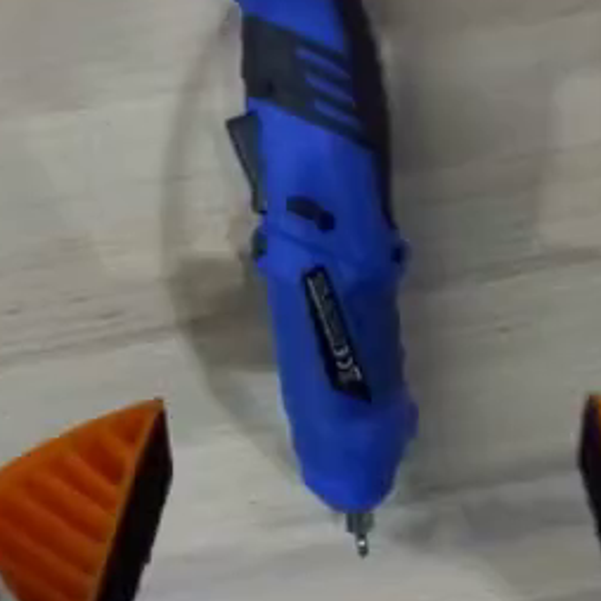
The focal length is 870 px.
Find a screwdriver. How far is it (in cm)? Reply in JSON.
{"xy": [308, 131], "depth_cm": 28.7}
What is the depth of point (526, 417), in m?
0.358
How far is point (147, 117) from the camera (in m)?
0.320
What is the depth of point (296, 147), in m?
0.289
